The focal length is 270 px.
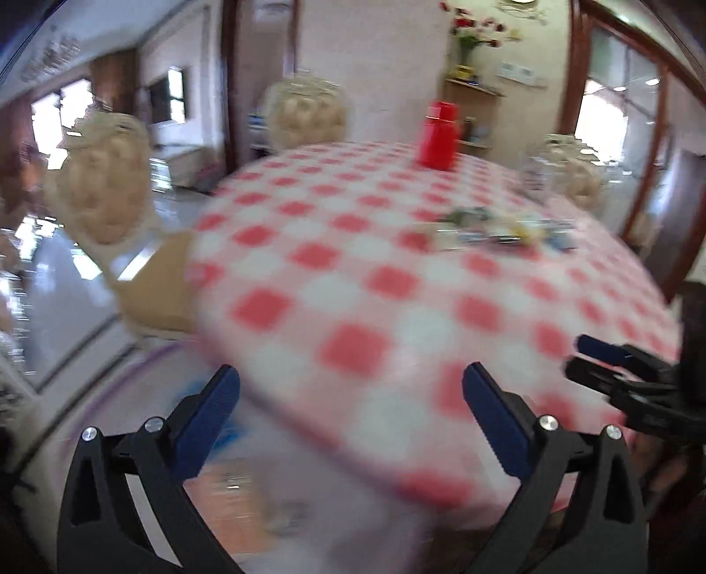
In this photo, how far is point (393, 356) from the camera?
25.6 cm

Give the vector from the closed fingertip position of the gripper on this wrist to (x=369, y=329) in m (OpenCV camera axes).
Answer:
(0.018, 0.005, 0.149)

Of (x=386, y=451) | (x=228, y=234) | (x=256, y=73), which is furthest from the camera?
(x=256, y=73)

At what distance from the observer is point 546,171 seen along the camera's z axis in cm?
64.5

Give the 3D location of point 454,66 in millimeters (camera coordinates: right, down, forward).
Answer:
(580, -1265, 1064)

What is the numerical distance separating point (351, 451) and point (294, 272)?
22.5cm

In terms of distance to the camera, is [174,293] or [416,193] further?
[174,293]

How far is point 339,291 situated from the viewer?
1.048ft

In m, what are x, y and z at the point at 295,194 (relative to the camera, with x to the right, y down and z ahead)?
(-0.116, -0.198, 0.531)

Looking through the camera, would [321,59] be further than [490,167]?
Yes

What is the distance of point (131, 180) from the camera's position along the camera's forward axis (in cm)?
69.0

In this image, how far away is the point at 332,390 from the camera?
0.224 m

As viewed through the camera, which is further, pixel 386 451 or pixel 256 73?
pixel 256 73

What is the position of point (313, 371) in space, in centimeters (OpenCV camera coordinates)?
(-3.5, 7.3, 23.7)

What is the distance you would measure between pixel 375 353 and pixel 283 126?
4.281 ft

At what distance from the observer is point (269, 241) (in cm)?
39.0

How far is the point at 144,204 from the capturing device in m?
0.790

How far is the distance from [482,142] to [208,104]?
8.376 ft

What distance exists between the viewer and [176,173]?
2.294 m

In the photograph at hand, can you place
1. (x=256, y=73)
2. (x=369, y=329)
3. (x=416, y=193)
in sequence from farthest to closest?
(x=256, y=73) > (x=416, y=193) > (x=369, y=329)

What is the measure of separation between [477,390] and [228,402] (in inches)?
3.91

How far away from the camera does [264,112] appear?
107.3 cm

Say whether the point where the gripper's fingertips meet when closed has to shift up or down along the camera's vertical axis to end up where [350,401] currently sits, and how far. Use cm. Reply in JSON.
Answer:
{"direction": "down", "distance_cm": 5.9}

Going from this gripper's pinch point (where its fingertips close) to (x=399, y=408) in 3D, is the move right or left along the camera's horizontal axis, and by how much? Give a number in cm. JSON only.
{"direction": "right", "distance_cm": 4.1}

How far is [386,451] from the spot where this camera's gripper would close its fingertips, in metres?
0.110

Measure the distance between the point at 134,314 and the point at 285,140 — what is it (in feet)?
3.430

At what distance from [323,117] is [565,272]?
1.357 meters
